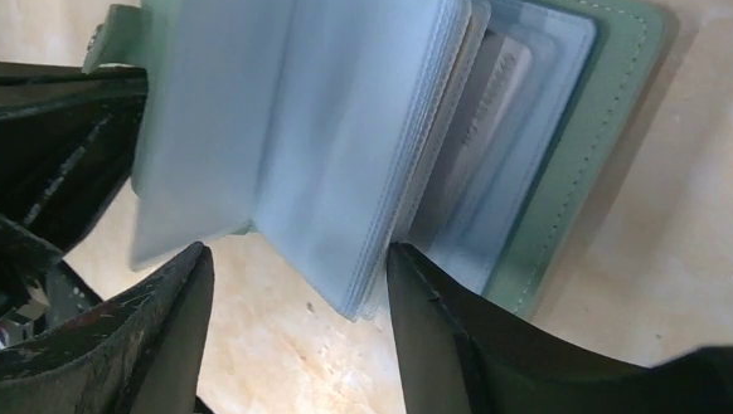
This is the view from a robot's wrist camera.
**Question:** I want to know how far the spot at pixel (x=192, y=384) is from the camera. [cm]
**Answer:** 12.3 centimeters

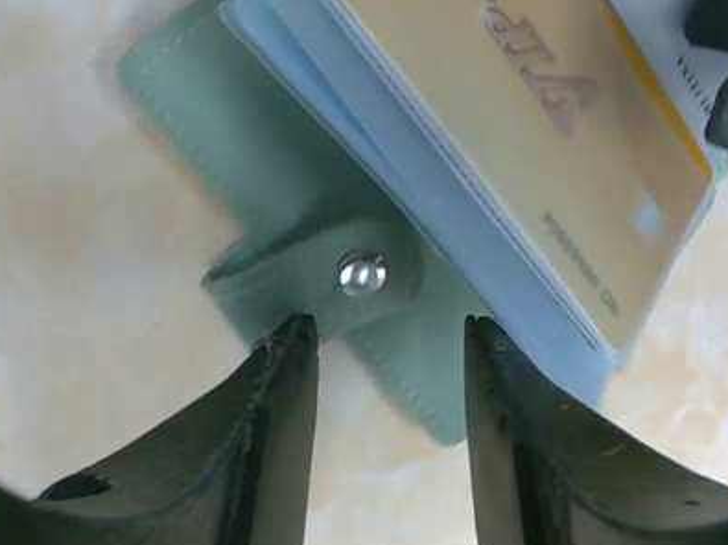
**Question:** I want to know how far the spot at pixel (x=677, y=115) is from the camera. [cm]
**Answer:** 16.8 centimeters

